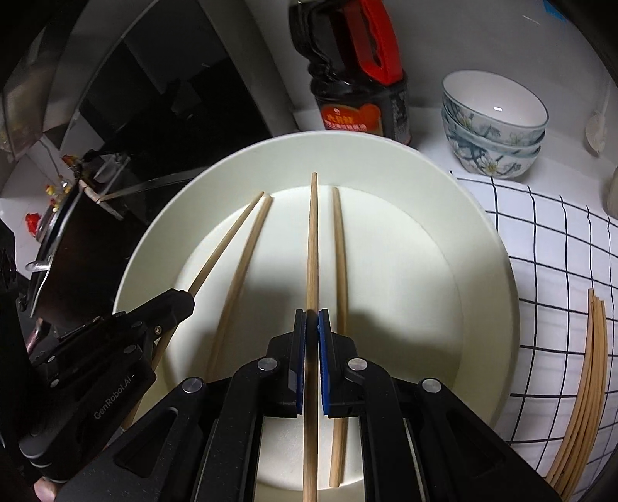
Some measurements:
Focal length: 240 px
From the camera, how far is the spot at pixel column 146, row 241? (in centimeters) Answer in a sentence.
Answer:
The spot at pixel column 146, row 241 has a depth from the camera of 19.3 cm.
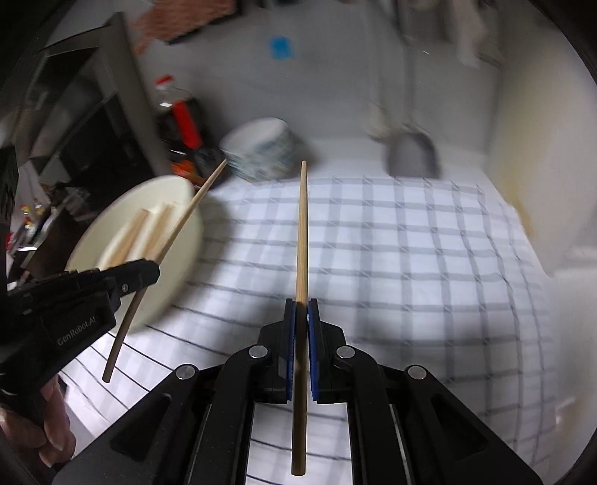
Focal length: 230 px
From the camera, how far is the spot at pixel column 469, row 300? (in centimeters) Answer in a sentence.
Answer:
The spot at pixel column 469, row 300 has a depth from the camera of 20.5 cm.
